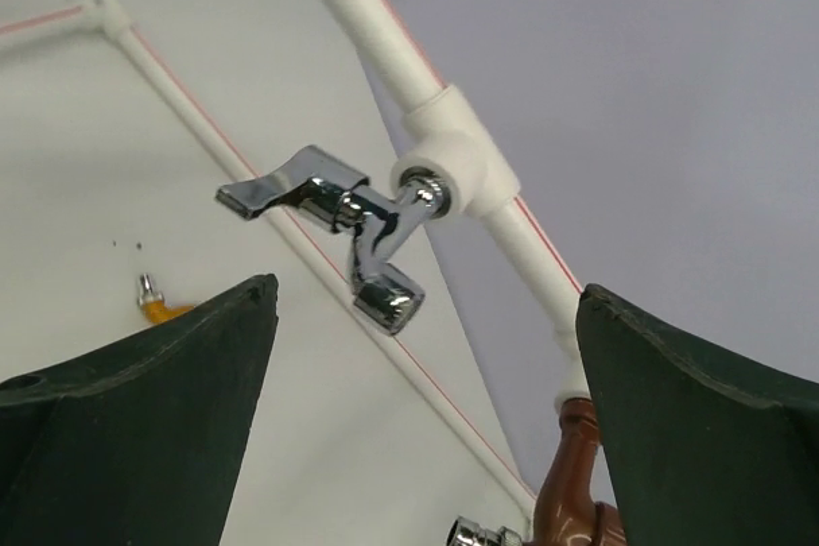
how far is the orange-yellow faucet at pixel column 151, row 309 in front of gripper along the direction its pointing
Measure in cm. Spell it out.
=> seventeen centimetres
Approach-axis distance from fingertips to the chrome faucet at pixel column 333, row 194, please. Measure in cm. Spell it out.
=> six centimetres
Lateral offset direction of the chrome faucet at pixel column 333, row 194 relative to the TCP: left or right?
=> left
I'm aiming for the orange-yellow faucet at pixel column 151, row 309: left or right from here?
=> left
